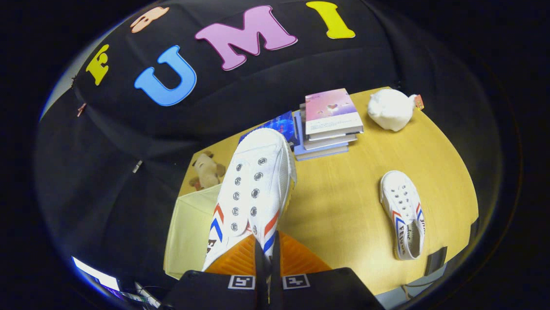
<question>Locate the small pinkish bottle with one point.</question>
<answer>Not visible.</answer>
